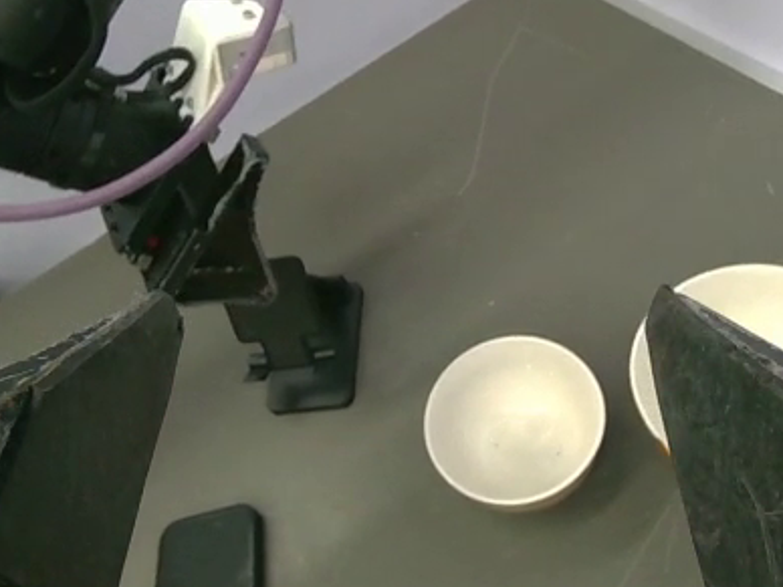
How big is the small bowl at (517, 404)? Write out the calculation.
Physical size: about 11.1 cm
Edges: (476, 498), (554, 343)
Size in pixels = sqrt((554 - 476)^2 + (498 - 343)^2) = 174 px
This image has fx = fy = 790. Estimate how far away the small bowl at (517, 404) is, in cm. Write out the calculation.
Distance from the camera = focal length * physical size / size in pixels = 790 * 11.1 / 174 = 50.4 cm
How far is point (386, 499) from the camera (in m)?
0.549
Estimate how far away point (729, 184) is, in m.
0.653
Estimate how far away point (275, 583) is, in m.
0.529
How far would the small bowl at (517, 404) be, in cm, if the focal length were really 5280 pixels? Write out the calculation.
Distance from the camera = focal length * physical size / size in pixels = 5280 * 11.1 / 174 = 336.8 cm
